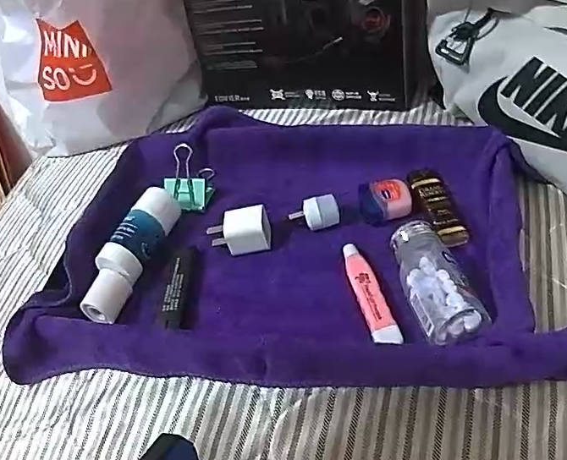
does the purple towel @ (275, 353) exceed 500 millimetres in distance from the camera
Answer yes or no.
No.
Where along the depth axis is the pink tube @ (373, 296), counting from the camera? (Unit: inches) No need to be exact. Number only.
12
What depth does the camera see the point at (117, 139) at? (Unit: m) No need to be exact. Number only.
0.54
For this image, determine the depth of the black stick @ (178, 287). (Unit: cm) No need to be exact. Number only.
36
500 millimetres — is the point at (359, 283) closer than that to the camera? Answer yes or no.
Yes.
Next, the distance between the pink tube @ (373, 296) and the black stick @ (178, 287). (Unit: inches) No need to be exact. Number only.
5
